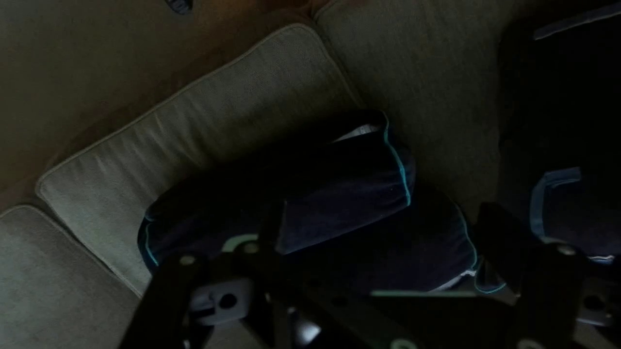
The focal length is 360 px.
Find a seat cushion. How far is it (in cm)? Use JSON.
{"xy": [281, 87], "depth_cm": 57.2}
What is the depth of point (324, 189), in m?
0.515
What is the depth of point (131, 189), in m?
0.624
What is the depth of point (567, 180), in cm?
39.2
